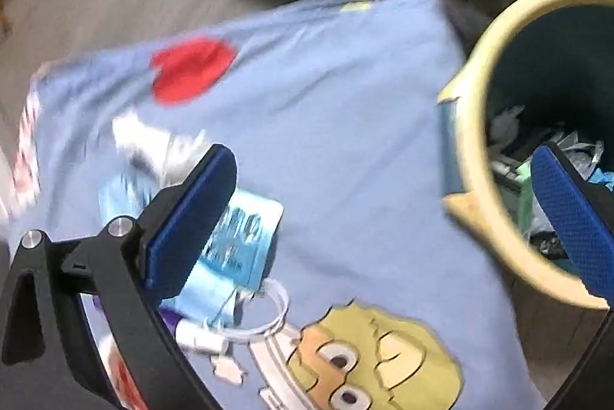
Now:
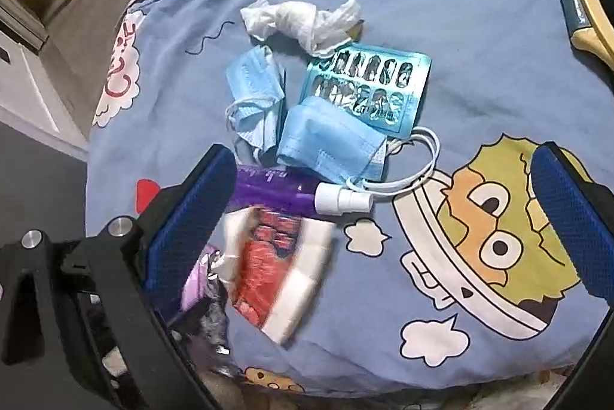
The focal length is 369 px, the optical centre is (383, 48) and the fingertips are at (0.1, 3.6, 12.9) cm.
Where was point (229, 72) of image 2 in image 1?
[101, 192]
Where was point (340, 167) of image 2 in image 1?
[196, 309]
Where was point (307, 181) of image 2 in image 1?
[169, 315]
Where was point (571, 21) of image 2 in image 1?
[446, 176]
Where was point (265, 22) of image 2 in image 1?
[127, 145]
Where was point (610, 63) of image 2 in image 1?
[482, 237]
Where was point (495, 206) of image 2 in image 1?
[344, 363]
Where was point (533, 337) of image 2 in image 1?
out of view
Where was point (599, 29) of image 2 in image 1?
[476, 194]
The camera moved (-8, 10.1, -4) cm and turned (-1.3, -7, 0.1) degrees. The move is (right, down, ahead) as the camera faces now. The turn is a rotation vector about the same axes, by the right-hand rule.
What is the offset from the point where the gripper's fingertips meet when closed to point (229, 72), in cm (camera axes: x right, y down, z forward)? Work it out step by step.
Same point in image 1: (101, 192)
Lens distortion: too large to triangulate
Depth ≈ 29.6 cm
Right of the camera ≈ -13.1 cm
Down from the camera ≈ 2.0 cm
Offset = (right, down, depth) − fingertips = (-13.1, 2.0, 29.6) − (0.1, 3.6, 12.9) = (-13.2, -1.6, 16.7) cm
Between the fingers? no
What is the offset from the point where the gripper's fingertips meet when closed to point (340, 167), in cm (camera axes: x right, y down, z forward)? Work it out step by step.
Same point in image 1: (196, 309)
Lens distortion: too large to triangulate
Depth ≈ 25.1 cm
Right of the camera ≈ -3.0 cm
Down from the camera ≈ 8.4 cm
Offset = (right, down, depth) − fingertips = (-3.0, 8.4, 25.1) − (0.1, 3.6, 12.9) = (-3.1, 4.8, 12.2) cm
Between the fingers? no
